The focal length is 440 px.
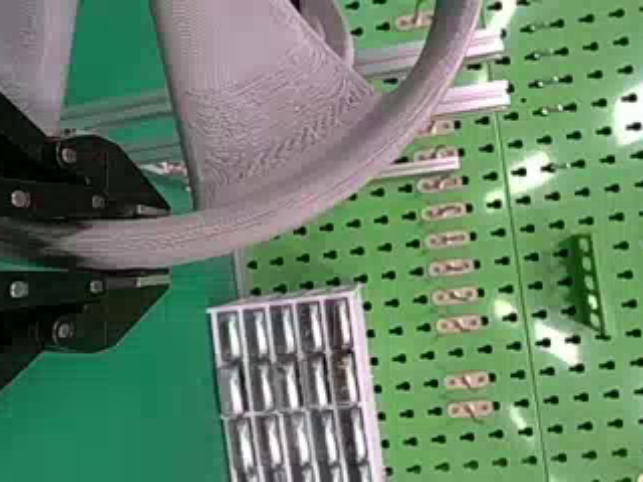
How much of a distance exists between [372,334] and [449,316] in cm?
13.8

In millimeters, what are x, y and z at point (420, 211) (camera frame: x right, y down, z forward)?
(176, -51, 761)

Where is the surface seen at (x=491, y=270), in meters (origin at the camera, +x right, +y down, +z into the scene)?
(0.295, 0.051, 0.738)

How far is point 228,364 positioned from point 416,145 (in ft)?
1.58

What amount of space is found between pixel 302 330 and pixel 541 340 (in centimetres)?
41.8

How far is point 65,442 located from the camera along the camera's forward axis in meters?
0.37

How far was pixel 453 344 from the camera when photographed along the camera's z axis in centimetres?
74.4

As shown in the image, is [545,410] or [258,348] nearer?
[258,348]

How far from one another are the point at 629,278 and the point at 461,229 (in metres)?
0.29

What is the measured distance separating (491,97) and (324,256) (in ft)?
1.57

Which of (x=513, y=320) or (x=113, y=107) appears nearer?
(x=113, y=107)

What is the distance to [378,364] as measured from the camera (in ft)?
2.51

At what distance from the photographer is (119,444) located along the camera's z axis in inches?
17.15

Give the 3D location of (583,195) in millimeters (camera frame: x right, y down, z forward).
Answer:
(452, -78, 722)

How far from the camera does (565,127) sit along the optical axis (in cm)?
72.3

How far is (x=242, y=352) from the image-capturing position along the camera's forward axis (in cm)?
65.0

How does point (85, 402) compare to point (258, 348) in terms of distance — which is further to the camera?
point (258, 348)

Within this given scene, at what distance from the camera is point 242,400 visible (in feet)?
2.10

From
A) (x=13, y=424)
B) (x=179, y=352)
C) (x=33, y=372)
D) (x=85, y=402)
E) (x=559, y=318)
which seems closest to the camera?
(x=13, y=424)

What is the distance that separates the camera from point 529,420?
0.72 metres

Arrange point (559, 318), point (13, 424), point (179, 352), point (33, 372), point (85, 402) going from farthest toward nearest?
point (559, 318)
point (179, 352)
point (85, 402)
point (33, 372)
point (13, 424)

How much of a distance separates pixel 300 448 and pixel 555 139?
0.65m

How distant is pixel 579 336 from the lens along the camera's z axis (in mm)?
714
